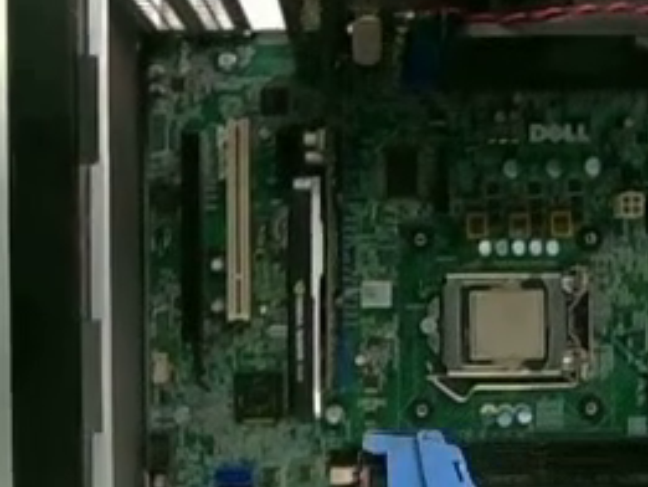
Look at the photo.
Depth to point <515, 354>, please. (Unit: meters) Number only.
0.422
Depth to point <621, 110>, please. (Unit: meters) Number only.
0.430
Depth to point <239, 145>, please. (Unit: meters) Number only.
0.422
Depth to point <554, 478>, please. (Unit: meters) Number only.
0.419
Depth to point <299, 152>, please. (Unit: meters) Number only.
0.428
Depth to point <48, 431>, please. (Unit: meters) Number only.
0.277
